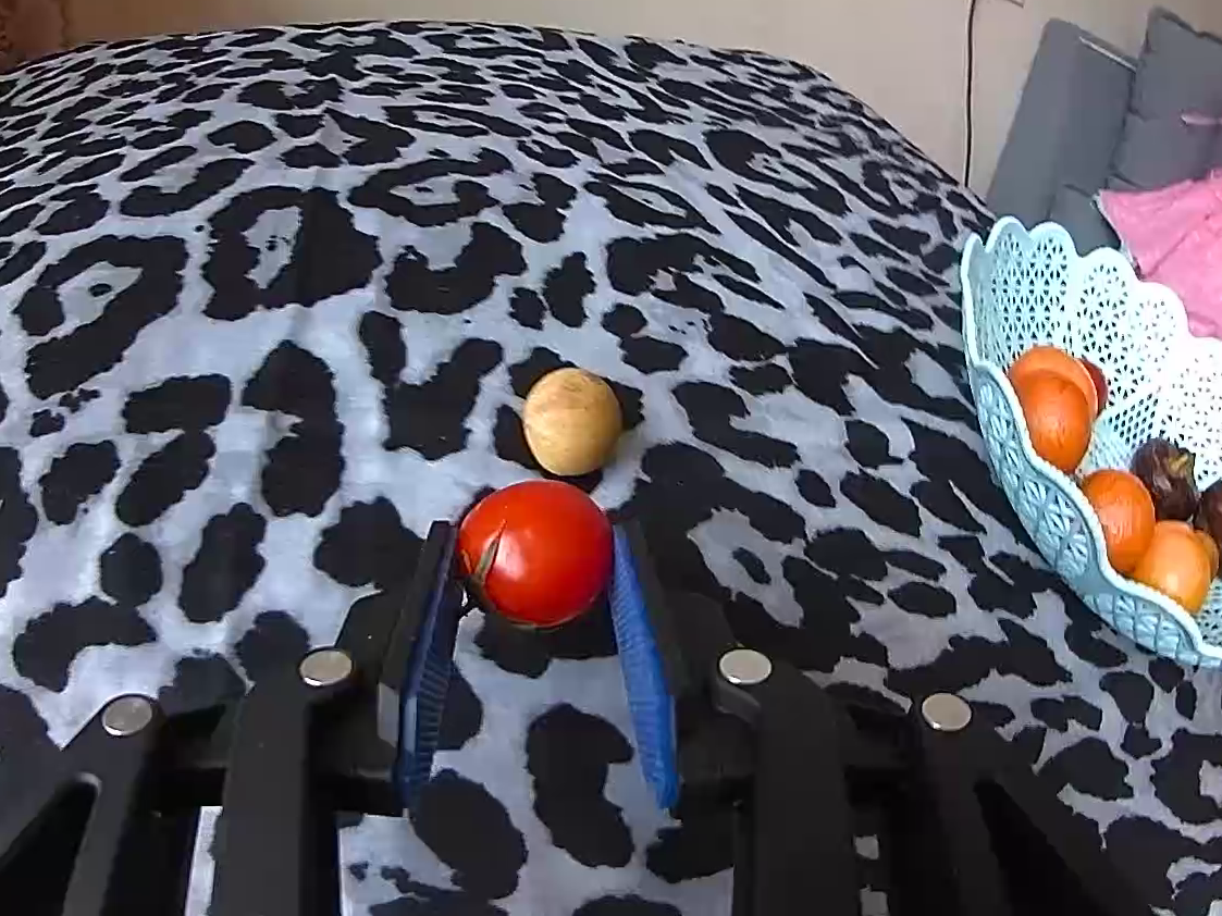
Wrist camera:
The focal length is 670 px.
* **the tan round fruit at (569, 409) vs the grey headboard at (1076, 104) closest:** tan round fruit
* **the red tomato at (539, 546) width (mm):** 26
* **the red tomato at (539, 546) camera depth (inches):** 4.3
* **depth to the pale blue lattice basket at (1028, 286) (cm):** 23.6
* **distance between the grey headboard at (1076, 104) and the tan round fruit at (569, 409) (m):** 1.285
